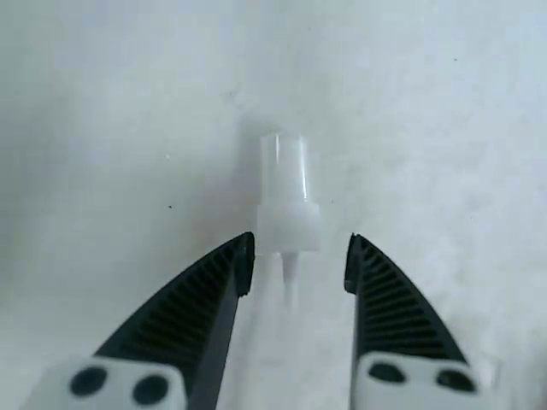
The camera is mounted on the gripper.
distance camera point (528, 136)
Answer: Close to 7 in.
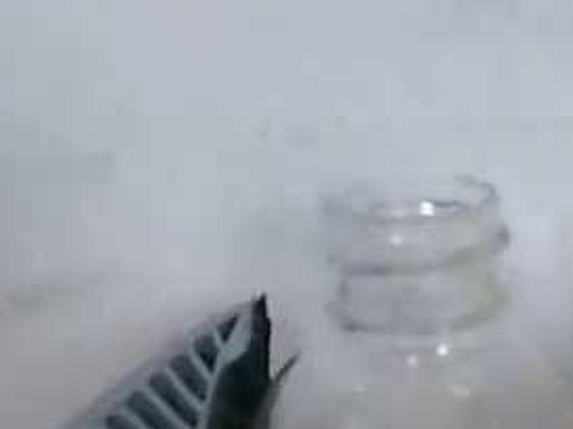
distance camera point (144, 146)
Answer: Close to 5 in.
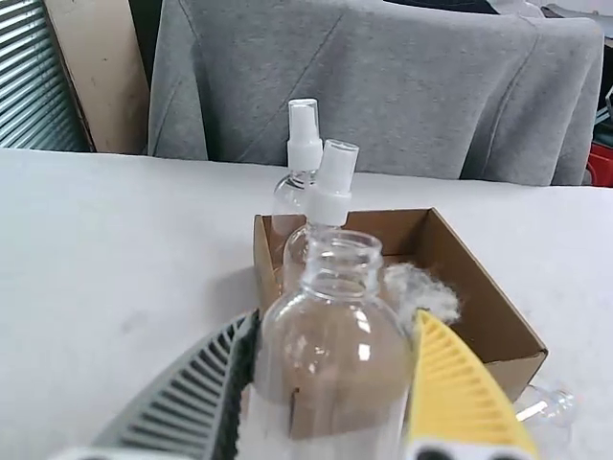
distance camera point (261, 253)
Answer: Close to 12 in.
